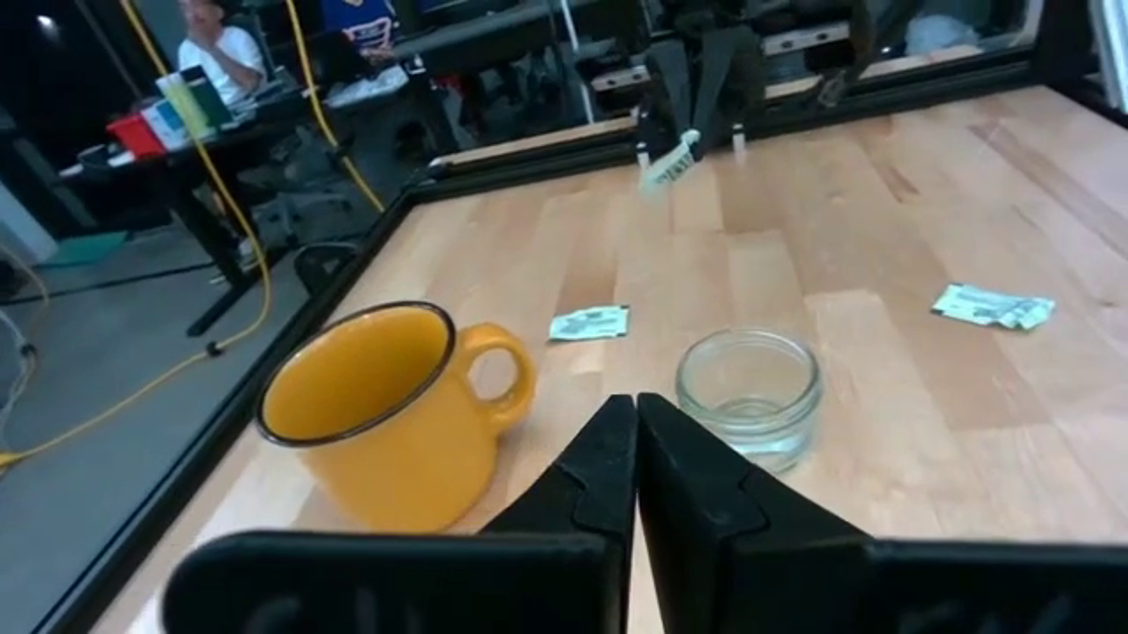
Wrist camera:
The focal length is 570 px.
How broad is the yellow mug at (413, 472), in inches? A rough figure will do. about 5 in
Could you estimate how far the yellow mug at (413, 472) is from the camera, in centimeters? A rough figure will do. about 29 cm
